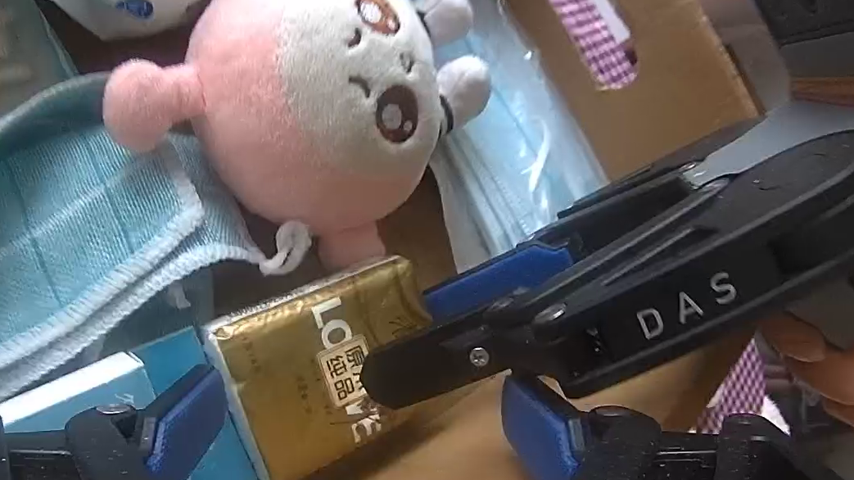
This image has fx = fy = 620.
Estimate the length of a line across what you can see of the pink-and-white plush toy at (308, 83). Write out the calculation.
Real span ≈ 8.8 cm
Edges: (212, 0), (419, 180)
Apparent span = √((419 - 212)² + (180 - 0)²) = 274 px
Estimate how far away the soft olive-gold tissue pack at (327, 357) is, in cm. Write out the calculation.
Real span ≈ 5.3 cm
Edges: (301, 288), (361, 444)
Apparent span = √((361 - 301)² + (444 - 288)²) = 167 px
Depth = focal length × real span / apparent span = 620 × 5.3 / 167 = 19.7 cm
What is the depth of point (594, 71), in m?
0.30
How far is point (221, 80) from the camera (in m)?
0.17
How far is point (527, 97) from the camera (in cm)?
29.2
